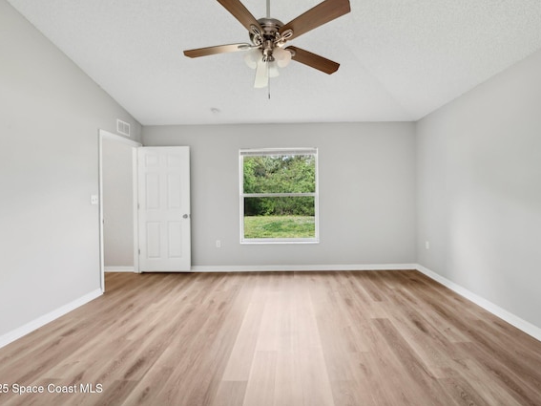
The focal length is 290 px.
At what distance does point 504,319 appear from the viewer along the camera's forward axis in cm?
272

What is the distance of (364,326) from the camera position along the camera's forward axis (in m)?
2.64

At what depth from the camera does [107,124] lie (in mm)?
3918

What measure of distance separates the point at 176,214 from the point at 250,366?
10.3ft

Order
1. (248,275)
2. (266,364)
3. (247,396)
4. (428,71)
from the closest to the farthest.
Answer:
(247,396)
(266,364)
(428,71)
(248,275)

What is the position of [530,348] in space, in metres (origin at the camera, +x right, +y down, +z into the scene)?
(2.03, 1.13, 2.21)

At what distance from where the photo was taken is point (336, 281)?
409 cm

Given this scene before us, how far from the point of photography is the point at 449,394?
67.1 inches

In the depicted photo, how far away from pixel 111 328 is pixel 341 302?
233 centimetres

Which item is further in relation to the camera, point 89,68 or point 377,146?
point 377,146

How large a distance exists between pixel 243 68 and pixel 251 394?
3.21 meters

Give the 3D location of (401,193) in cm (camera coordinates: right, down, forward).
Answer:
(212, -15, 465)

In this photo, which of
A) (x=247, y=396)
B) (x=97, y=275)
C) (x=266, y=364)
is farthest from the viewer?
(x=97, y=275)

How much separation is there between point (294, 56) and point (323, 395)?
7.55ft

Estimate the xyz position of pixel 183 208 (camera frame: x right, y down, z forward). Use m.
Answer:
(-1.38, 0.09, 4.69)

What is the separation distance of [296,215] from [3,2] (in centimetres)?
404

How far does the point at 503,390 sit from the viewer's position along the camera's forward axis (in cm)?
173

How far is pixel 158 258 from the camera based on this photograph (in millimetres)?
4726

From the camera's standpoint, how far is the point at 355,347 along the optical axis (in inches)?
89.2

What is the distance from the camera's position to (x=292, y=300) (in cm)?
335

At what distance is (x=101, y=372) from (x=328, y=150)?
3.94 metres

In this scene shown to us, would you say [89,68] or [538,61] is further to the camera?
[89,68]

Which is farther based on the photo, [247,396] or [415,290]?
[415,290]
